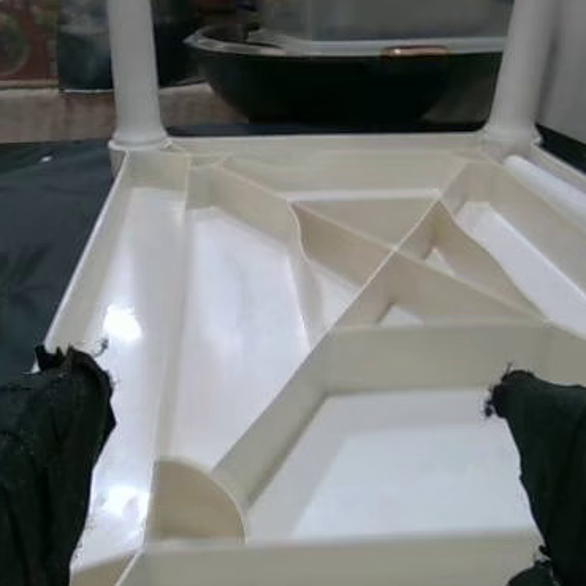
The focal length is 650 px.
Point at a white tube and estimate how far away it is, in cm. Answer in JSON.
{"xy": [509, 132], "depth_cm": 56.6}
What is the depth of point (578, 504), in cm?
8.2
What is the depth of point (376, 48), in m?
0.65
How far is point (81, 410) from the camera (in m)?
0.09
